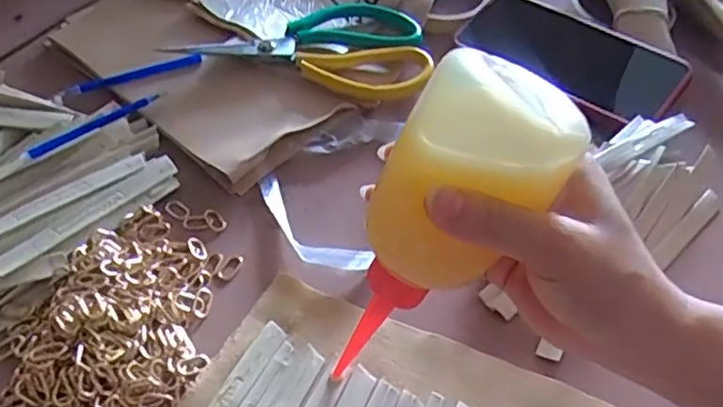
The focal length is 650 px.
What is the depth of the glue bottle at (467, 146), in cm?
28.6
